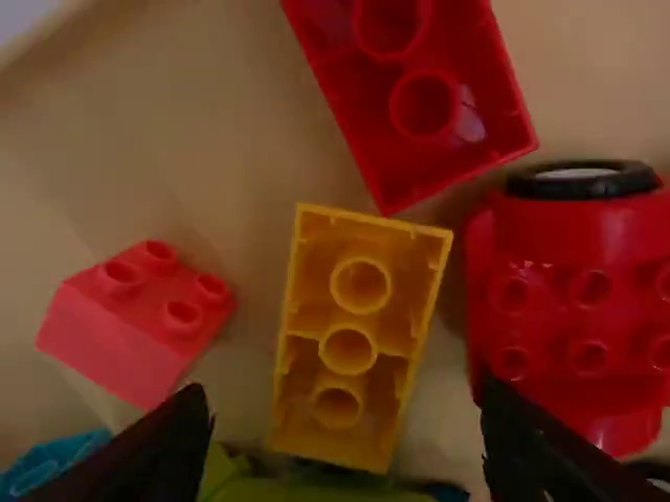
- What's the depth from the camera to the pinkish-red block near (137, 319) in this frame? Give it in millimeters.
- That's 88 millimeters.
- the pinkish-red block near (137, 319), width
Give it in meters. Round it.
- Just about 0.03 meters.
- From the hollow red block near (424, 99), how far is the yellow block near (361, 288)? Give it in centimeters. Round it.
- roughly 4 centimeters
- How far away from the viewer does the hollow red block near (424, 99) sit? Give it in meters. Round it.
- 0.07 meters from the camera.
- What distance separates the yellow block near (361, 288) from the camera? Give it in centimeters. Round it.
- It's about 9 centimeters away.
